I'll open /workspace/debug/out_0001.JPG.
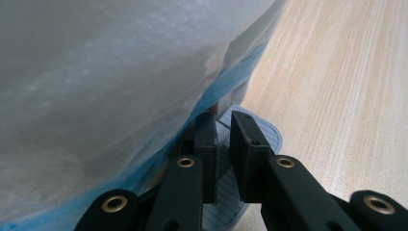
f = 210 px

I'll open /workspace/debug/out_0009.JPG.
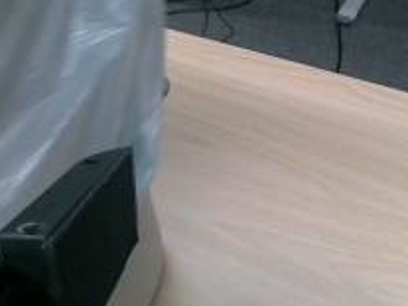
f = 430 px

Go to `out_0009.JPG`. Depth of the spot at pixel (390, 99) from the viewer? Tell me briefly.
I'd estimate 333 millimetres.

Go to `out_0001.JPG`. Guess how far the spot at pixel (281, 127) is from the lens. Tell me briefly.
133 millimetres, roughly.

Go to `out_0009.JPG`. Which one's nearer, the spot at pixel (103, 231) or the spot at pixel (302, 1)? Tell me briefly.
The spot at pixel (103, 231) is the nearer one.

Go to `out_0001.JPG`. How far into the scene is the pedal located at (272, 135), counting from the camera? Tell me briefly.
Roughly 127 millimetres.

